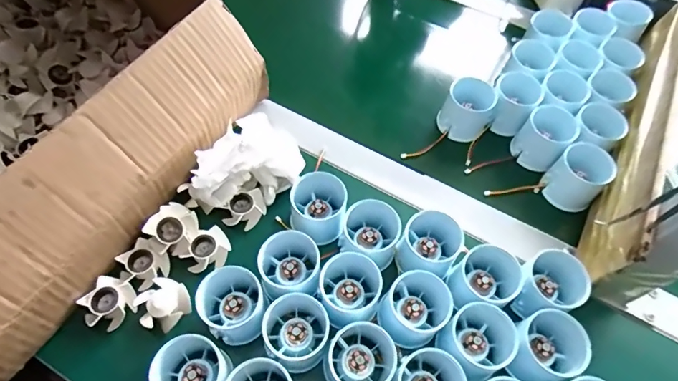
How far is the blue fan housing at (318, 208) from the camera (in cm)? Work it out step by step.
Edges: (318, 171), (318, 245)
Real size ≈ 7.1 cm
Apparent size = 245 − 171 = 74 px
Focal length ≈ 440 px
Depth = focal length × real size / apparent size = 440 × 7.1 / 74 = 42.2 cm
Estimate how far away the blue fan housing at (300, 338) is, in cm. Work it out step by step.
Edges: (295, 292), (295, 373)
Real size ≈ 6.7 cm
Apparent size = 373 − 292 = 81 px
Depth = focal length × real size / apparent size = 440 × 6.7 / 81 = 36.4 cm
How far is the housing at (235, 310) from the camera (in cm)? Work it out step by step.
Edges: (231, 265), (231, 346)
Real size ≈ 6.8 cm
Apparent size = 346 − 265 = 81 px
Depth = focal length × real size / apparent size = 440 × 6.8 / 81 = 36.9 cm
